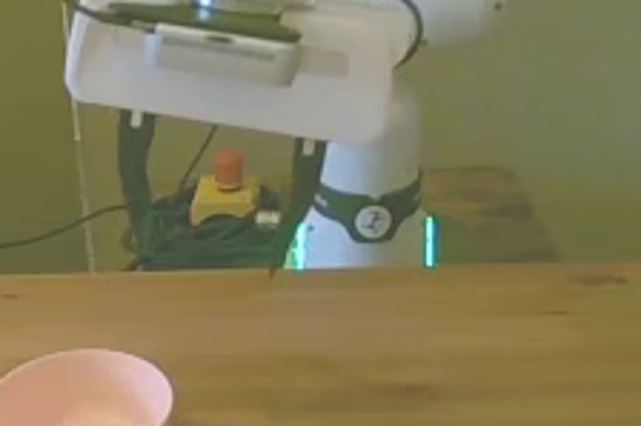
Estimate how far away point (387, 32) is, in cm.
65.8
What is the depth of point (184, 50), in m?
0.677
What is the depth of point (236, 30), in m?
0.666
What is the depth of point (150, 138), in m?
0.712
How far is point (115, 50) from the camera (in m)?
0.684
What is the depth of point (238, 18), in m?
0.650
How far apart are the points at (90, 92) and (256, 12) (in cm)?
11.6
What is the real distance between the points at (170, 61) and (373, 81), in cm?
12.2
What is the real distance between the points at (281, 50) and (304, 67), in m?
0.017
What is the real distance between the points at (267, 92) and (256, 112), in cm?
1.4
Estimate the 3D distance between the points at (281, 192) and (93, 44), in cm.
14.7
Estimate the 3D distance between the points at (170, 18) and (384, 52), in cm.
12.7
